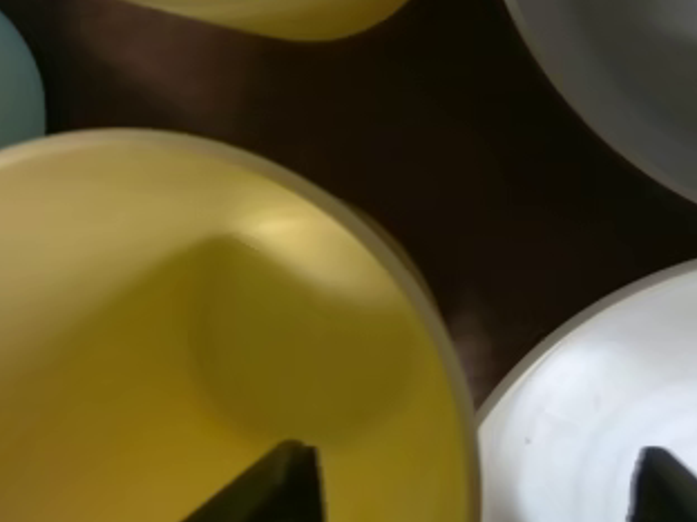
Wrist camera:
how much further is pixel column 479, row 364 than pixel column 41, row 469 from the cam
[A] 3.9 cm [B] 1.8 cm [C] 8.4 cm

A

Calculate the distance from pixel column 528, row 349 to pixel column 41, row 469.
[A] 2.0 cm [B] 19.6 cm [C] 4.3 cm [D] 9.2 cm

D

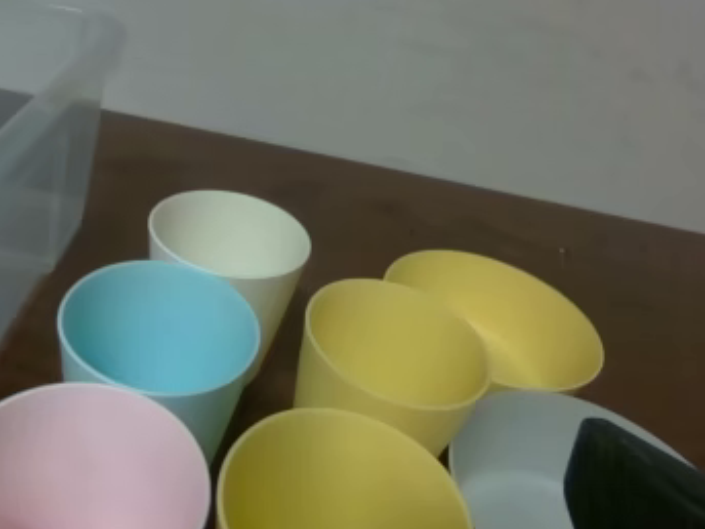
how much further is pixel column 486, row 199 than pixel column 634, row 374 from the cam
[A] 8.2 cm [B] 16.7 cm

B

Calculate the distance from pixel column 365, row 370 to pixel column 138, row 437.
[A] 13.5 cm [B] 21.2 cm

A

